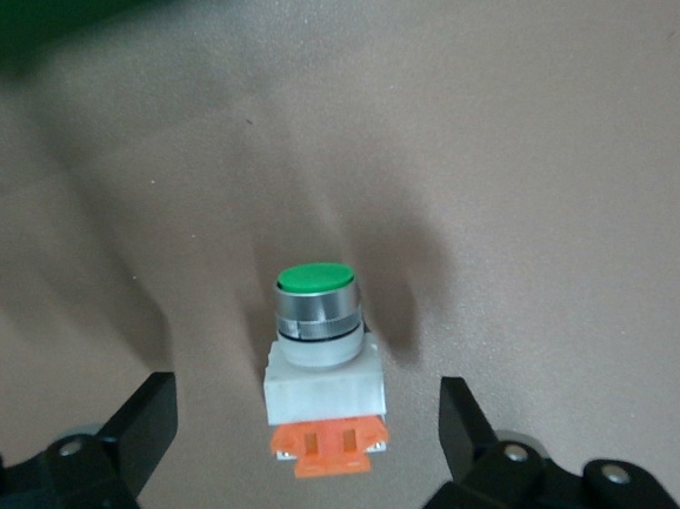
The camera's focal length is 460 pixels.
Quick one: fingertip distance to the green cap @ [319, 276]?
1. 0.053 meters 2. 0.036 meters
1.
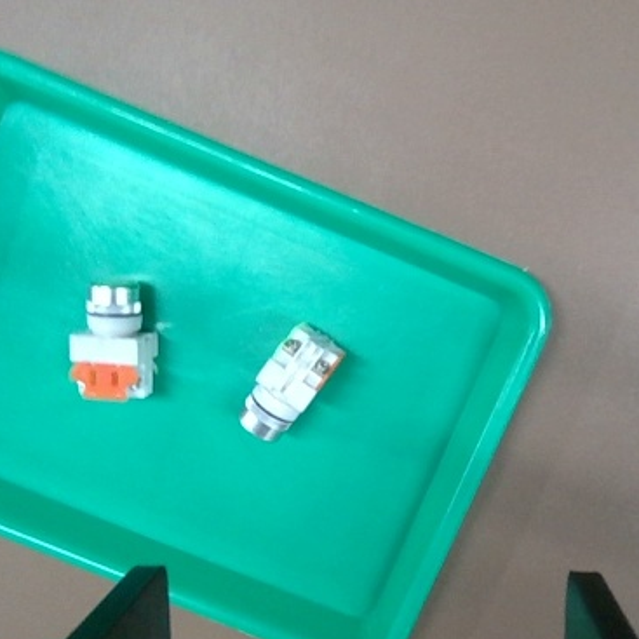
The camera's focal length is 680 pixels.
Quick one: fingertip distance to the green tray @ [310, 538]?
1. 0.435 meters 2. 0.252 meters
2.
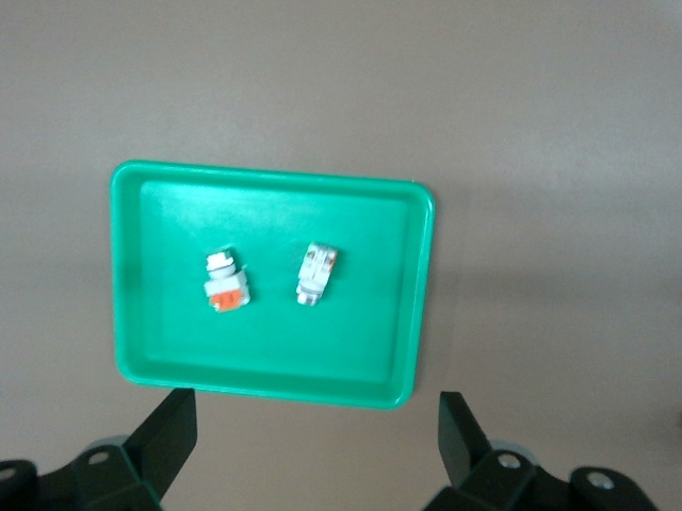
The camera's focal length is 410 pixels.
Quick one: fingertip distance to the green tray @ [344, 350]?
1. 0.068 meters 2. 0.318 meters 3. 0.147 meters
2.
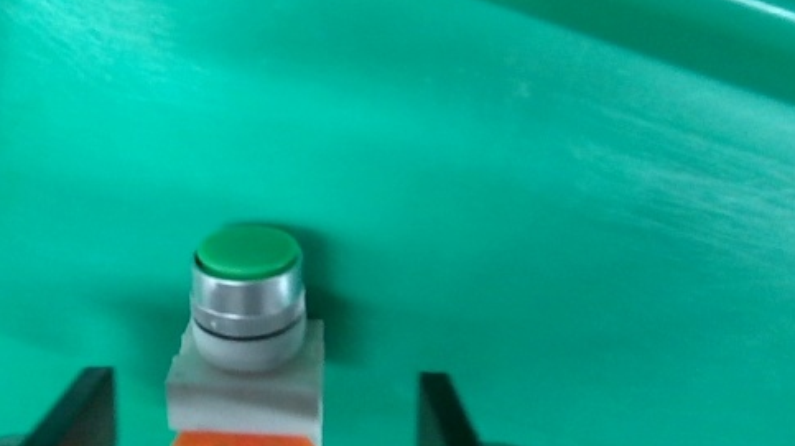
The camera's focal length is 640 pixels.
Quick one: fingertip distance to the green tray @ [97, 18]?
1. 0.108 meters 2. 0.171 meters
1.
